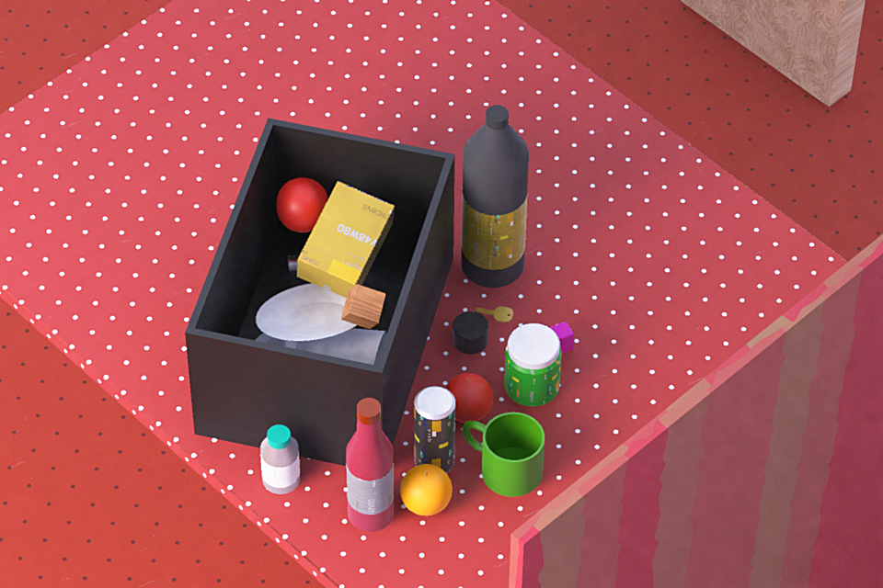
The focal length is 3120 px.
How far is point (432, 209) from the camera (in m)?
4.108
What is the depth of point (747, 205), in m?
4.405
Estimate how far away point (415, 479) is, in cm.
403.2
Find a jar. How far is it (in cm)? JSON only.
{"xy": [533, 365], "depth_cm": 410.8}
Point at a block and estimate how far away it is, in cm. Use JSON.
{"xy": [564, 336], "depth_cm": 421.1}
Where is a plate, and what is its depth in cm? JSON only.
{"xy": [303, 314], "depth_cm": 416.6}
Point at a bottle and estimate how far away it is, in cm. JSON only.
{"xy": [370, 470], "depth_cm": 394.6}
